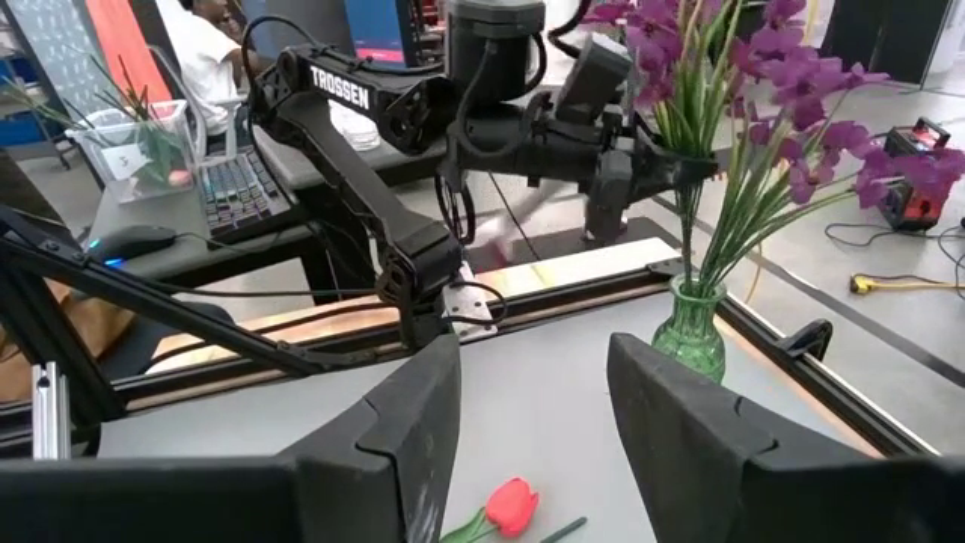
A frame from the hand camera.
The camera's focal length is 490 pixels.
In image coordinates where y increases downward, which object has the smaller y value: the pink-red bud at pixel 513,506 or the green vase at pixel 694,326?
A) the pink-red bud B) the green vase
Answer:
B)
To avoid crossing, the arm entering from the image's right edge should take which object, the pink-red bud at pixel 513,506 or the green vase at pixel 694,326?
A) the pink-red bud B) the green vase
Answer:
B)
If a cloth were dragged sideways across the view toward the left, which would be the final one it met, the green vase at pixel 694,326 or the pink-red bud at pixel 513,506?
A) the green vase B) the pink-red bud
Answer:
B)
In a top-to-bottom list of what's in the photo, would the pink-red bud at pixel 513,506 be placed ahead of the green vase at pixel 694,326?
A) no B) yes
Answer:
A)
